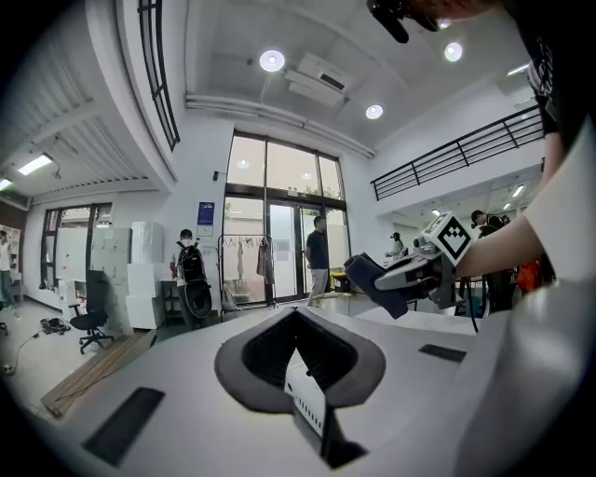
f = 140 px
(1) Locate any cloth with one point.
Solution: (364, 276)
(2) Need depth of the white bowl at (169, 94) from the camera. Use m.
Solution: white bowl not found
